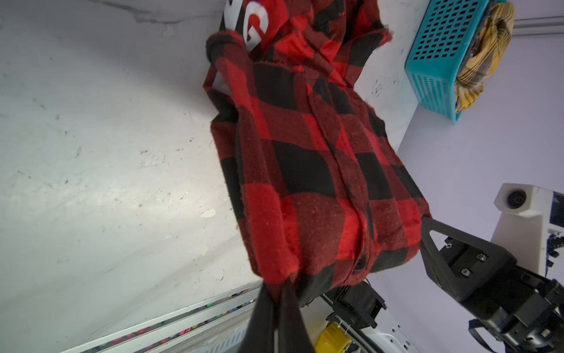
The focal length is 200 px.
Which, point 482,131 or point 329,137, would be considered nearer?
point 329,137

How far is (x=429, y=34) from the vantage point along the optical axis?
0.42 metres

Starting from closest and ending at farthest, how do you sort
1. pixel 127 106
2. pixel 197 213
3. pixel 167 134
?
pixel 127 106, pixel 167 134, pixel 197 213

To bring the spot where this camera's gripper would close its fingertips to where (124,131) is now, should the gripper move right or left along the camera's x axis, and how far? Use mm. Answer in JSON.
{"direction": "left", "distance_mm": 116}

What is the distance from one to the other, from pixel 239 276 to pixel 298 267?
25.5cm

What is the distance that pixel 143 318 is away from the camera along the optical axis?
218 millimetres

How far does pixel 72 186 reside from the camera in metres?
0.14

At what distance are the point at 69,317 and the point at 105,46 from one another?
0.21 m

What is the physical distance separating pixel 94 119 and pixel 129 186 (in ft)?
0.17

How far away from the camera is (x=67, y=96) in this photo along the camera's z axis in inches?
4.90

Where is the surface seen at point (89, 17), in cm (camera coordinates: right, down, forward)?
(-11.5, -8.9, 11.9)

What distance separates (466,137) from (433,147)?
0.08m

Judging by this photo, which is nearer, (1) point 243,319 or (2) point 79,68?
(2) point 79,68

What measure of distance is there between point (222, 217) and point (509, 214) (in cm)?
33.1

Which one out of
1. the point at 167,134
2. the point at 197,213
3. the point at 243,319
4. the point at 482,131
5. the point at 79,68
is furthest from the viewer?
the point at 482,131

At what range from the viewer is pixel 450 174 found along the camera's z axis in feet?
2.03

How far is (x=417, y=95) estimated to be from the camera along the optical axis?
1.879ft

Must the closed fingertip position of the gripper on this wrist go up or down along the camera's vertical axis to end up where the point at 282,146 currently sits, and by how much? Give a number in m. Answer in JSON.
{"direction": "up", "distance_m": 0.067}

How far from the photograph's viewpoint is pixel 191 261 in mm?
235

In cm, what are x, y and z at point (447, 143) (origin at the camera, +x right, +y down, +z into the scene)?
(54.0, -9.1, 63.0)

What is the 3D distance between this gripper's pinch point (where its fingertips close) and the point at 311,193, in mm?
48

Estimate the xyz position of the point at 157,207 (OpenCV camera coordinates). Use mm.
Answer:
(-114, 29, 186)

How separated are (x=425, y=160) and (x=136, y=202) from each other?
788mm

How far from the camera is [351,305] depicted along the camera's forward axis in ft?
1.42

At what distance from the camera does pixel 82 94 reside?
5.05 inches

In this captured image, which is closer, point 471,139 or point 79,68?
point 79,68

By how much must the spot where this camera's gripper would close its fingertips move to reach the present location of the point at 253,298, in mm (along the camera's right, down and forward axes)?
(-45, 160, 264)
